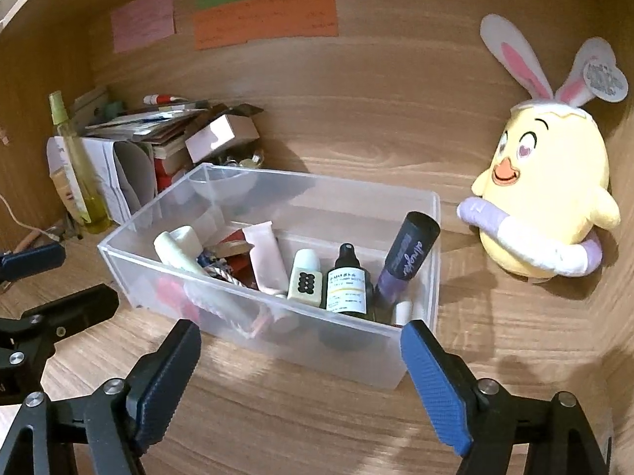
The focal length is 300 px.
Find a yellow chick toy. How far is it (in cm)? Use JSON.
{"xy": [545, 201], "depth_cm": 18.6}
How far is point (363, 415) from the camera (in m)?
0.178
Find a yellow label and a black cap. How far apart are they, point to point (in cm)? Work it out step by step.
Yellow label: pixel (346, 284), depth ≈ 21.5 cm
Black cap: pixel (405, 260), depth ≈ 19.8 cm
Offset across the image ≈ 4.3 cm
Depth offset = 21.5 − 19.8 = 1.7 cm
Total distance = √(offset across the image² + depth offset²) = √(4.3² + 1.7²) = 4.6 cm
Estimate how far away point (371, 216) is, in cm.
29.3
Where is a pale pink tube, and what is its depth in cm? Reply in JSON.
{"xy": [265, 260], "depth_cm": 28.5}
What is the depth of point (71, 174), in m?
0.325
